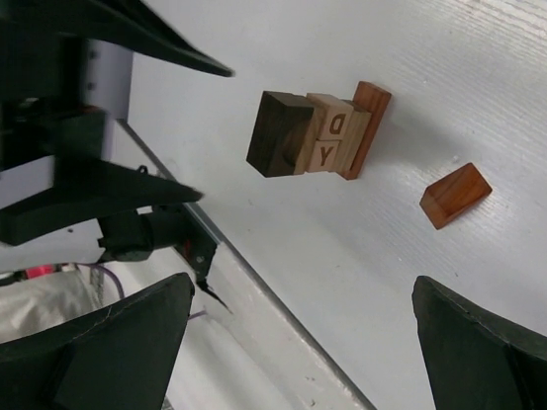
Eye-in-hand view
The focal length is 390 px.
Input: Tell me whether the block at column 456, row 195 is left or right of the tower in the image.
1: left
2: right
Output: 2
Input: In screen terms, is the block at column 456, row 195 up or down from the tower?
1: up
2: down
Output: 2
